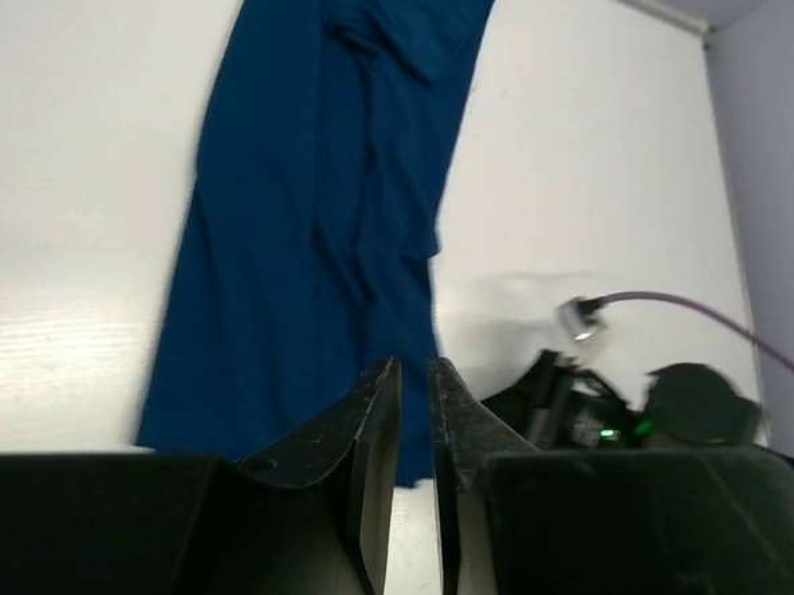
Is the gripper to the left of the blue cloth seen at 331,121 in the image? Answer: no
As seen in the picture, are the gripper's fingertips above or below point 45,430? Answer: above
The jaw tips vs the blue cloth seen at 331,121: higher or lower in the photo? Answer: lower
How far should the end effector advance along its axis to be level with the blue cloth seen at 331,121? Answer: ~33.3 cm
